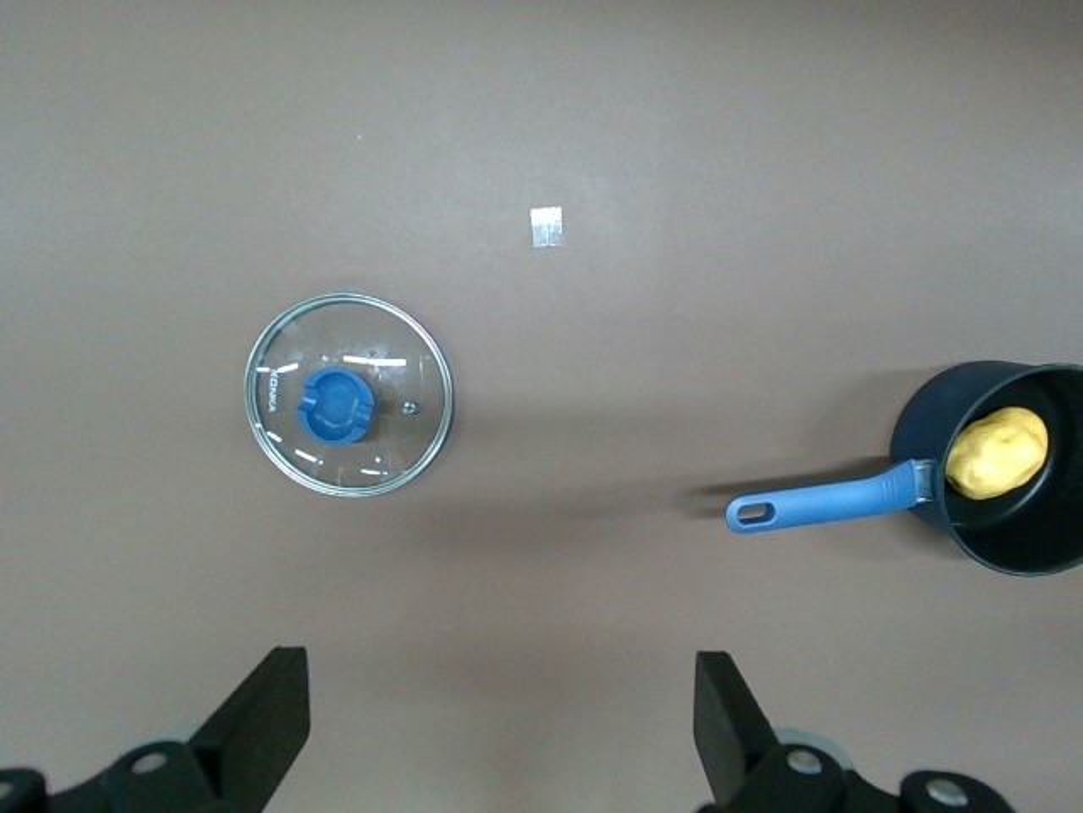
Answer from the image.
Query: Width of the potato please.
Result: 6.1 centimetres.
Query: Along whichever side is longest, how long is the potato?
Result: 8.6 centimetres.
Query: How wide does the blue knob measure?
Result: 5.5 centimetres.
